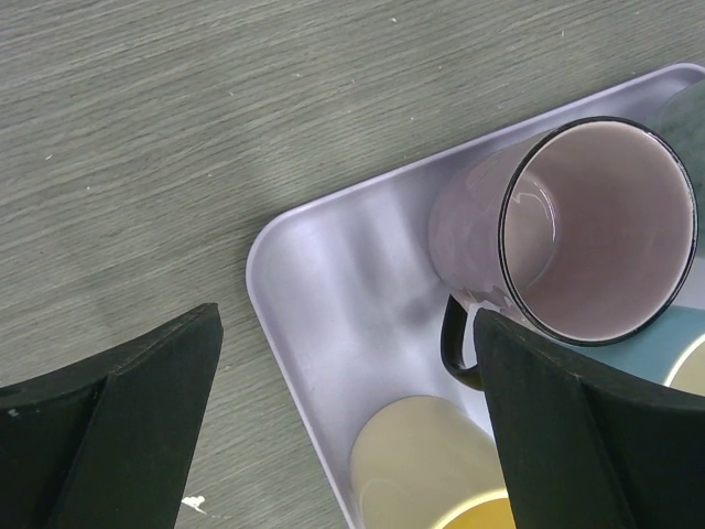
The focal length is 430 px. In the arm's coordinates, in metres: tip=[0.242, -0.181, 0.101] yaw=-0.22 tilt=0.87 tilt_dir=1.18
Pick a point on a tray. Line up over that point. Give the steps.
Tray: pixel (348, 297)
Where the gripper would land: (317, 293)
Gap right in the picture ≈ 0.017 m
Gap up in the picture ≈ -0.002 m
Picture right, in the arm's axes = (cos(yaw), sin(yaw)) = (cos(-0.22), sin(-0.22)) = (0.976, -0.218)
Picture up, in the arm's axes = (-sin(yaw), cos(yaw)) = (0.218, 0.976)
Move = gap right × picture right + gap up × picture up = 0.017 × (0.976, -0.218) + (-0.002) × (0.218, 0.976) = (0.016, -0.006) m
Goal = tip + move = (0.242, -0.181) + (0.016, -0.006) = (0.258, -0.187) m
Distance to move = √(0.016² + (-0.006)²) = 0.017 m
Already lined up (within 0.02 m)? 0.017 < 0.02, so yes
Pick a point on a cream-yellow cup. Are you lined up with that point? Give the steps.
Cream-yellow cup: pixel (424, 465)
Where the gripper would land: (317, 293)
Gap right in the picture ≈ 0.039 m
Gap up in the picture ≈ -0.069 m
Picture right, in the arm's axes = (cos(yaw), sin(yaw)) = (cos(-0.22), sin(-0.22)) = (0.976, -0.218)
Picture up, in the arm's axes = (-sin(yaw), cos(yaw)) = (0.218, 0.976)
Move = gap right × picture right + gap up × picture up = 0.039 × (0.976, -0.218) + (-0.069) × (0.218, 0.976) = (0.023, -0.076) m
Goal = tip + move = (0.242, -0.181) + (0.023, -0.076) = (0.265, -0.257) m
Distance to move = √(0.023² + (-0.076)²) = 0.079 m
Lined up (within 0.02 m)? 0.079 ≥ 0.02, so no
